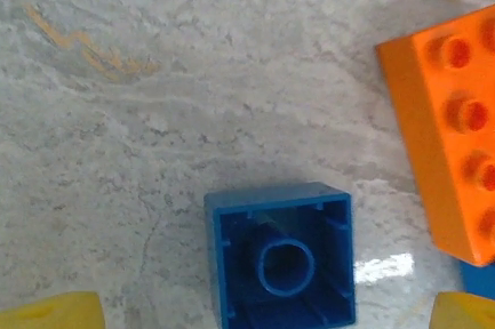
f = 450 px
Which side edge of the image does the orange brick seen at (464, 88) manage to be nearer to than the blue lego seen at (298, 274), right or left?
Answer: right
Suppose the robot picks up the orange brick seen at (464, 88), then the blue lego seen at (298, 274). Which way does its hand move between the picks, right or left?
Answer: left
